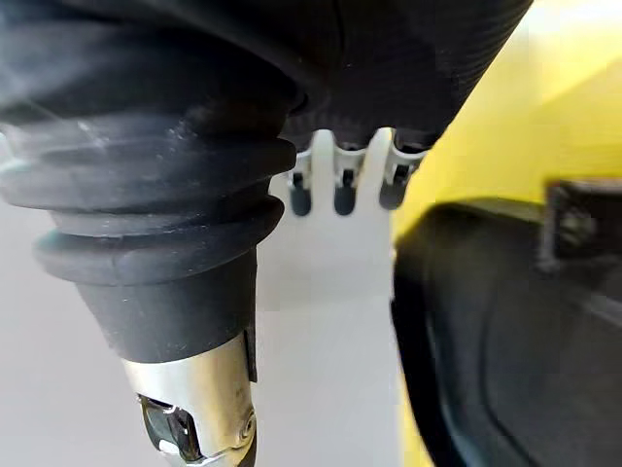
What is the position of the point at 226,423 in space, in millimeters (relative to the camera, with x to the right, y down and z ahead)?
(-23, 53, 88)

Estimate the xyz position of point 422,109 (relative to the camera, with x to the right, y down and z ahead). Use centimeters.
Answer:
(3.5, -4.1, 8.7)

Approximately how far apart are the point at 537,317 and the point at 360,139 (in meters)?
0.106

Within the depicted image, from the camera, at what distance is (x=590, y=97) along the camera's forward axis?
13.4cm

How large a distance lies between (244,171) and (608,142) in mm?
169

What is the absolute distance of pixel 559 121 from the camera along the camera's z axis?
148 mm

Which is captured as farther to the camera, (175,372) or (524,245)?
(524,245)

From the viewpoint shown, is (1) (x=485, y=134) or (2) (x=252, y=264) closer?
(2) (x=252, y=264)

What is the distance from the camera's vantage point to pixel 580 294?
0.118 m

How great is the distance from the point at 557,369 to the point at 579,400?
13mm

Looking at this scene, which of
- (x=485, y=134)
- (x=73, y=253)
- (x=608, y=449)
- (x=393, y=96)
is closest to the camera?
(x=73, y=253)

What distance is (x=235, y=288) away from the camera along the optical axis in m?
0.076

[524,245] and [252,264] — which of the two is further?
[524,245]

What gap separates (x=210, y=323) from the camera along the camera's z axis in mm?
73

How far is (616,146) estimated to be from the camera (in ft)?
0.414

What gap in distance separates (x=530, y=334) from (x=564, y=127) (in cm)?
10.8

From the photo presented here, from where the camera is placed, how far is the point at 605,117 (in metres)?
0.129

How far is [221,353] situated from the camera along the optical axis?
0.079 meters

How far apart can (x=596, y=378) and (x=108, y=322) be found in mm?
167

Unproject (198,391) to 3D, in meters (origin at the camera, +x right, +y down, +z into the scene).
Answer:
(-0.028, 0.039, 0.079)

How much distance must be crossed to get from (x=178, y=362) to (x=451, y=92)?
10.0 centimetres

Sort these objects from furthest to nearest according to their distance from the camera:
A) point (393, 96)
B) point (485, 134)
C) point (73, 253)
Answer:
point (485, 134) > point (393, 96) > point (73, 253)

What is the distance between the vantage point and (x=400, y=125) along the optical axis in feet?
0.318
